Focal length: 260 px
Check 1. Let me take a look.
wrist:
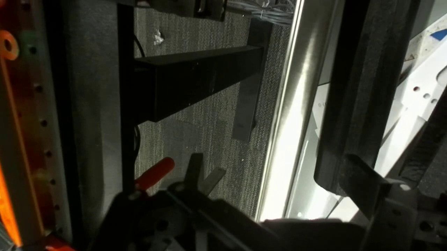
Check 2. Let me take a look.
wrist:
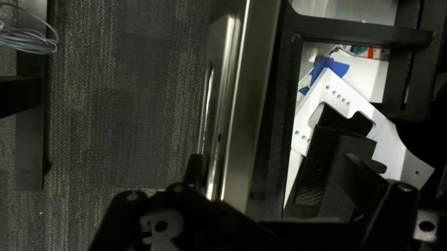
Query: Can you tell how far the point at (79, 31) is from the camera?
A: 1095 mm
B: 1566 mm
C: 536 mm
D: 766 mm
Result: D
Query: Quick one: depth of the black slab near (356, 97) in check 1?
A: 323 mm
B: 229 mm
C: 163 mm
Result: C
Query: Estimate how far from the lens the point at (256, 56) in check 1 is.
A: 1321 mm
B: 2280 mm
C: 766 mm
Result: C
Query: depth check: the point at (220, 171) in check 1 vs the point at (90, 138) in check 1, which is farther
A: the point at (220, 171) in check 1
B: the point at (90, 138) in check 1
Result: A
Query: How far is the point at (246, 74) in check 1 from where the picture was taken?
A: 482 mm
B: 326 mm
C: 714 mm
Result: C
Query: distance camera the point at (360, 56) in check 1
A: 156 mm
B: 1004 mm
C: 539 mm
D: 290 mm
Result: A
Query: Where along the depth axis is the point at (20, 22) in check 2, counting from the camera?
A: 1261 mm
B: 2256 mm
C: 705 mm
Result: C
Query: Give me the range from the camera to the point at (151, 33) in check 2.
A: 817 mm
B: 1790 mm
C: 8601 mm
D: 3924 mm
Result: A
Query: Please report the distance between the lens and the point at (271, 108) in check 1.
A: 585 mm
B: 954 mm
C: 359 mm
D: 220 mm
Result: B
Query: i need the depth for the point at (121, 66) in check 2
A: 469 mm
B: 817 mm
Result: B
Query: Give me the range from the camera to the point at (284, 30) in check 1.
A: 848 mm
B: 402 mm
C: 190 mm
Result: A
